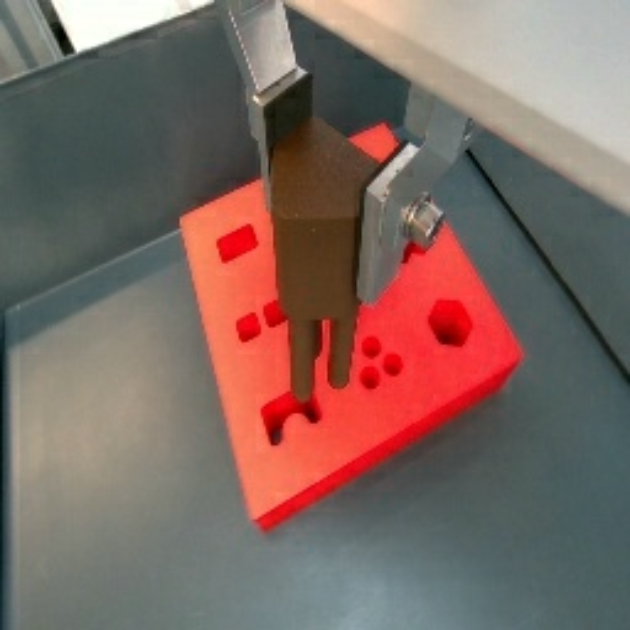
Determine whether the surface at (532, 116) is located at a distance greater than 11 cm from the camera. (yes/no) No.
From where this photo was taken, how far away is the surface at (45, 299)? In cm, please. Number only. 40.8
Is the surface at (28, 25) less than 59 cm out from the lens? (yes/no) Yes.
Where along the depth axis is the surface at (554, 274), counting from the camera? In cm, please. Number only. 38.5
